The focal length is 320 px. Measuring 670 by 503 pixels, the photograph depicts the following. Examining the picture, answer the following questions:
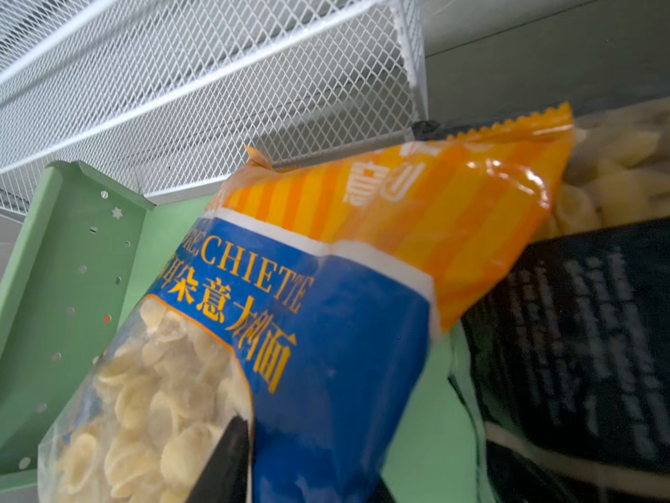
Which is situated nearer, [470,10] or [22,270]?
[22,270]

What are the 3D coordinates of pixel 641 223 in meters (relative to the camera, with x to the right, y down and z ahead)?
(0.076, -0.007, 0.092)

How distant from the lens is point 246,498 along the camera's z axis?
68 millimetres

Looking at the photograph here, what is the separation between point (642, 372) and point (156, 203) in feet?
0.994

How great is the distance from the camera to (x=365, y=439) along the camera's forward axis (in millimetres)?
71

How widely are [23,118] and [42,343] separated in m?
0.172

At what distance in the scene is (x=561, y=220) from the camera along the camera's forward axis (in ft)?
0.332

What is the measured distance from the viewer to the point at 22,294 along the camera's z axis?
175 millimetres

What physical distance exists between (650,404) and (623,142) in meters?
0.063

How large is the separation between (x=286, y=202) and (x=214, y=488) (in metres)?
0.085

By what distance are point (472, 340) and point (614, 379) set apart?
3.9 cm

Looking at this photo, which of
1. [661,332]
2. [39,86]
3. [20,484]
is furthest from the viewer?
[39,86]

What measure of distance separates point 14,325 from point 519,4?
39.5 centimetres

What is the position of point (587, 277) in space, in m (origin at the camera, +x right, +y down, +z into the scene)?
(0.066, 0.006, 0.096)

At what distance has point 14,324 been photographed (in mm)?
170

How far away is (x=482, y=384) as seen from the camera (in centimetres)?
12.0

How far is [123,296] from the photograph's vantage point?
24.7cm

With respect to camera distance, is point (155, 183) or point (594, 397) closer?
point (594, 397)

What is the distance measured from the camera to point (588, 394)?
9.3cm

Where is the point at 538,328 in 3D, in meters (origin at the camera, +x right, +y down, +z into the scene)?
(0.058, 0.021, 0.103)

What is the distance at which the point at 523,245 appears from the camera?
96mm

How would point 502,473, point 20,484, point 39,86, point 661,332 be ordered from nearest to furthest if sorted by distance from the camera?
point 661,332 < point 502,473 < point 20,484 < point 39,86

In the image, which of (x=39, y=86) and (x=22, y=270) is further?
(x=39, y=86)
